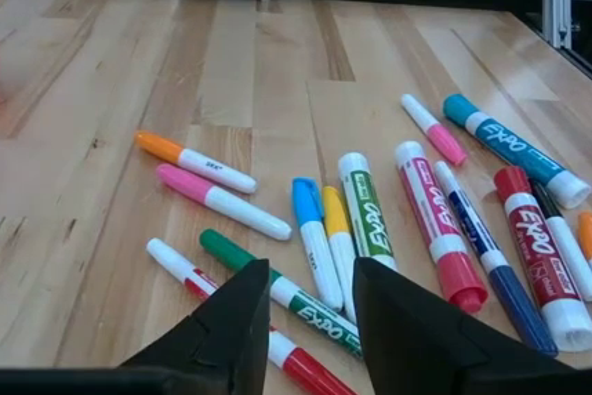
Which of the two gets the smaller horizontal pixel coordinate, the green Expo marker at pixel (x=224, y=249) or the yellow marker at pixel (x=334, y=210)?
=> The green Expo marker
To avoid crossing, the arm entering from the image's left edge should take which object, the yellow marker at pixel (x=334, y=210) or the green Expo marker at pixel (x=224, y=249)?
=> The green Expo marker
